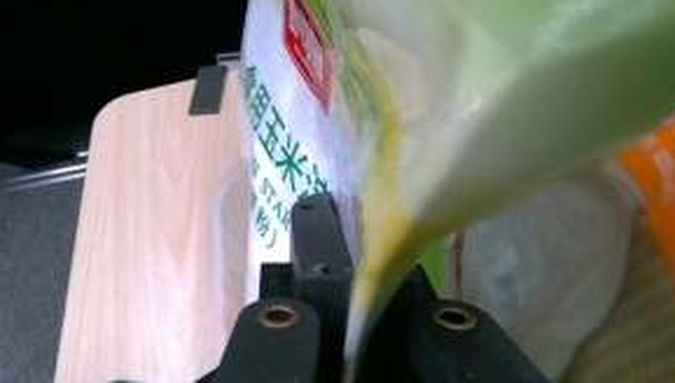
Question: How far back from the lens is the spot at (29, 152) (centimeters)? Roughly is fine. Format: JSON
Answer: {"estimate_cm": 114}

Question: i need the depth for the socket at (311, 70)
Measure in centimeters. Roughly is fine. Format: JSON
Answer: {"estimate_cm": null}

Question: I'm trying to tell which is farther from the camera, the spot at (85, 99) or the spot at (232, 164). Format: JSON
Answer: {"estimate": "spot at (85, 99)"}

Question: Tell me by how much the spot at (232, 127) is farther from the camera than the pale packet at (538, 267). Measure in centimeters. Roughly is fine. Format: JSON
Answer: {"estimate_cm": 15}

